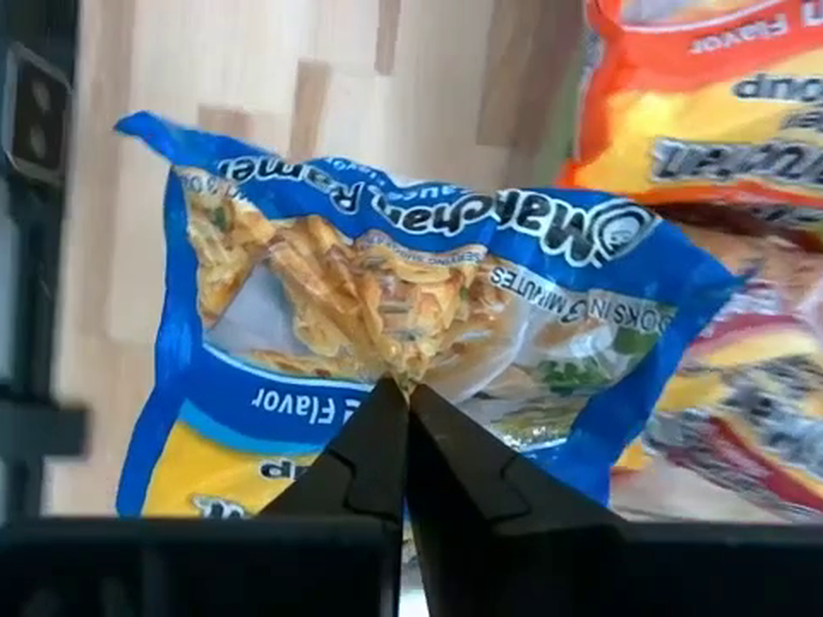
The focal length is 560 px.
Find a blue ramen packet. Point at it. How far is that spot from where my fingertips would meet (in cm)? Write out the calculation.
Where the fingertips would meet: at (408, 406), depth: about 10.9 cm
Blue ramen packet: at (527, 299), depth: about 11.9 cm
Ahead = object depth - fingertip depth = 11.9 - 10.9 = 1.0 cm
Right of the fingertips: about 2.7 cm
Down from the fingertips: about -2.1 cm
Straight-line distance = sqrt(ahead^2 + right^2 + down^2) = sqrt(1.0^2 + 2.7^2 + (-2.1)^2) = 3.6 cm
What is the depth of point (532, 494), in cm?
6.3
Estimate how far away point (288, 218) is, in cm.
12.4
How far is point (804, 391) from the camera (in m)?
0.190
